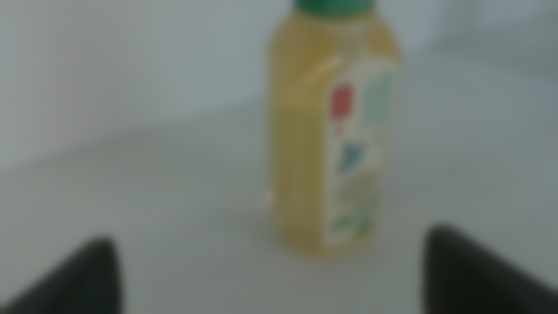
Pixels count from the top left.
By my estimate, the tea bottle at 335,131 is 244 mm from the camera.
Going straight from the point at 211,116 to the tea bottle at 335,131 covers 243 mm.
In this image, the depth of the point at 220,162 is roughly 416 mm.
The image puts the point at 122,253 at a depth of 330 mm.
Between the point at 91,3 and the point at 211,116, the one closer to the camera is the point at 91,3.
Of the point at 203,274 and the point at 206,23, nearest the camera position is the point at 203,274.
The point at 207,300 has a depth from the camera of 301 mm.
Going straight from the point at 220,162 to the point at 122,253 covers 118 mm.
